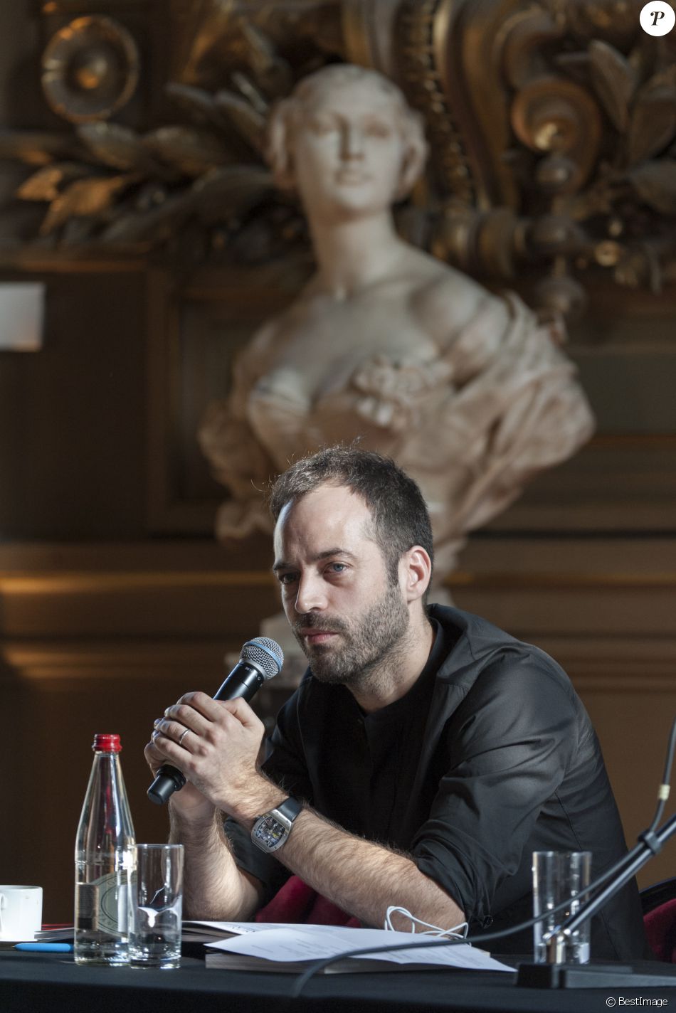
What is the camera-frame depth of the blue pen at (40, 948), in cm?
488.7
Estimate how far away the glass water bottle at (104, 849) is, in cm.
501.4
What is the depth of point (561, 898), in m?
4.804
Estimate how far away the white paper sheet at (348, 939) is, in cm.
480.5
